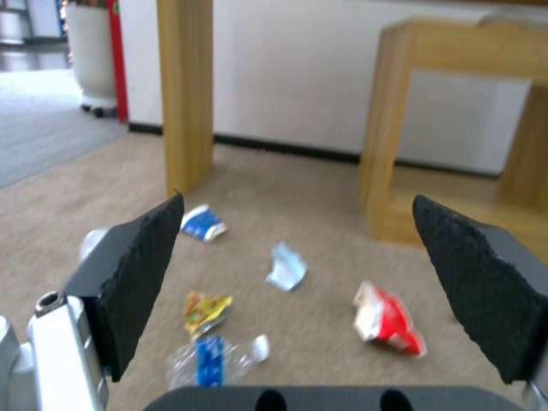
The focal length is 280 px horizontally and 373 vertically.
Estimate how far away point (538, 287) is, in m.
0.070
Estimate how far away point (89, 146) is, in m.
1.319
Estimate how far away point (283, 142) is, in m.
1.470
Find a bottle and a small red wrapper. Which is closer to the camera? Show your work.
Bottle: pixel (210, 361), depth ≈ 43.7 cm
Small red wrapper: pixel (383, 320), depth ≈ 52.8 cm
Depths: 43.7 < 52.8
Closer to the camera: bottle
